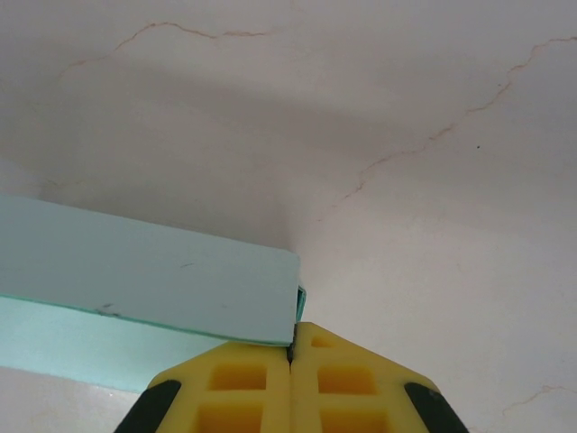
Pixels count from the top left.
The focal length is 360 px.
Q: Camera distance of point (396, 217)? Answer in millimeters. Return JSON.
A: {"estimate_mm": 211}
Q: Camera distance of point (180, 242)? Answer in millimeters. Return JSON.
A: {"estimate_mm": 117}
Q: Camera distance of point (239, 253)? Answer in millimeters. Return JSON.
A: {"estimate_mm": 118}
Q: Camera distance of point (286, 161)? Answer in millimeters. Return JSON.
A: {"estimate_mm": 211}
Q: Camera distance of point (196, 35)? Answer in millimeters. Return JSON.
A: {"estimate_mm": 212}
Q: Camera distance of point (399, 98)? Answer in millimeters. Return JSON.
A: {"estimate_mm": 212}
